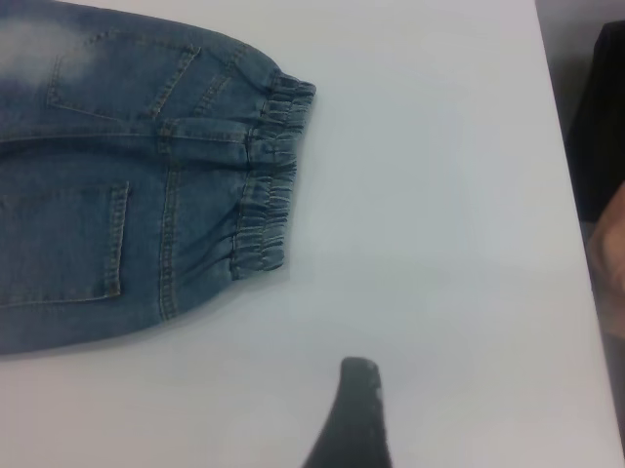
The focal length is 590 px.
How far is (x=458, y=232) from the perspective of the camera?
1.574 feet

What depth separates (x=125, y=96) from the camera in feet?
1.800

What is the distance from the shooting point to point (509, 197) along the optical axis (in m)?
0.498

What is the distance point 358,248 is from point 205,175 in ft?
0.475

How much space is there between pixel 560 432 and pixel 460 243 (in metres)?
0.154

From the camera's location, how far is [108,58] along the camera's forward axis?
22.40 inches

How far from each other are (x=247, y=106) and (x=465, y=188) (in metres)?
0.208

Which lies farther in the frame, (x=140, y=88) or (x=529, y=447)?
(x=140, y=88)

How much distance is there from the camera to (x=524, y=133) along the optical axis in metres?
0.537

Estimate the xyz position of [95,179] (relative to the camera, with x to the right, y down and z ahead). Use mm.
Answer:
(-181, -51, 510)

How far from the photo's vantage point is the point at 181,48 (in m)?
0.579

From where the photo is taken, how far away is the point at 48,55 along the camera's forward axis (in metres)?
0.573

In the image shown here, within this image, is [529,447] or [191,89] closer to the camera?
[529,447]

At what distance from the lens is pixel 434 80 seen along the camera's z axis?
0.577 m

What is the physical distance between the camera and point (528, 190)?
502mm

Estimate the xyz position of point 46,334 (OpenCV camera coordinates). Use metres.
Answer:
(-0.187, 0.069, 0.430)

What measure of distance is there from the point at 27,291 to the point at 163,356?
0.379 ft

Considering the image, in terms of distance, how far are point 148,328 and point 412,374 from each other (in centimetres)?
19.3

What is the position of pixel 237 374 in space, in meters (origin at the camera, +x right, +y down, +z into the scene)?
(-0.049, 0.096, 0.418)

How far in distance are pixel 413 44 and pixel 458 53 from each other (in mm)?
46
